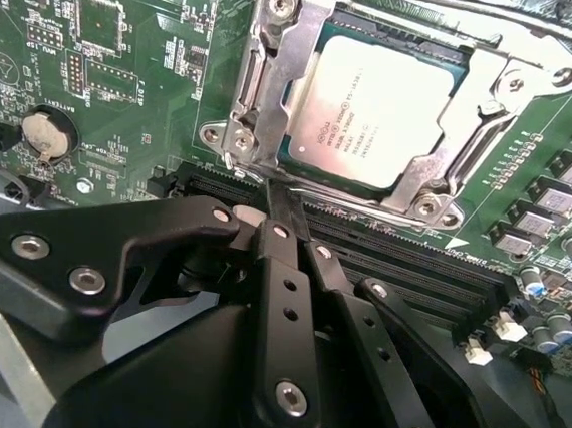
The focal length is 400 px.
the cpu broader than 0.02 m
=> Yep
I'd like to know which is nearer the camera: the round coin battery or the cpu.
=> The cpu
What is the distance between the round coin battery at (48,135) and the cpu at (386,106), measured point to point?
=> ~0.13 m
